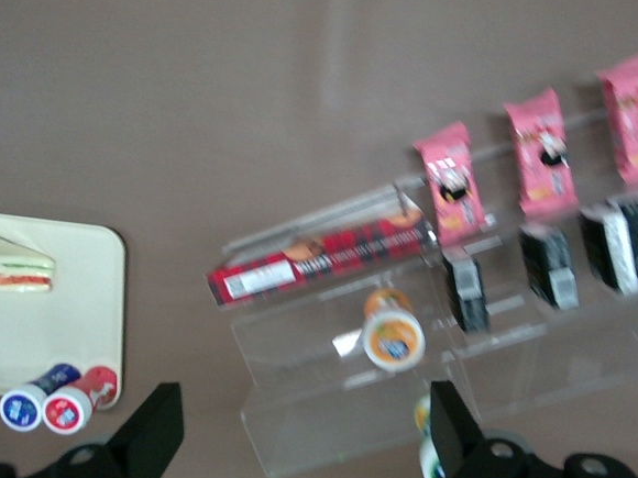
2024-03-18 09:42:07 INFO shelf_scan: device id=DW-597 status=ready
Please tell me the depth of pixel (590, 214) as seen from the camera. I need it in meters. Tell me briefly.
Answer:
Approximately 0.400 m.
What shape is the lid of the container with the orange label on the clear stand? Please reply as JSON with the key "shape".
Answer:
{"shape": "round"}
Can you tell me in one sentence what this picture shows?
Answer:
A tilted view shows pink snack packets, dark packages, a long red plaid package and a small container on and around a clear stepped stand, with a white tray holding a sandwich and small bottles to the left and dark gripper fingers at the bottom.
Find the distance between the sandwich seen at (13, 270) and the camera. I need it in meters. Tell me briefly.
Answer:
It's roughly 0.606 m from the lens.
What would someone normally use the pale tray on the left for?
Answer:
Carrying or serving food
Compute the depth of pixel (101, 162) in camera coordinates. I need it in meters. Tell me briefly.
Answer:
0.571 m from the camera.
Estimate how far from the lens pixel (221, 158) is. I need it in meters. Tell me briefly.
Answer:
About 0.552 m from the camera.
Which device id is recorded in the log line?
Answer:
The device id in the log line is DW-597.
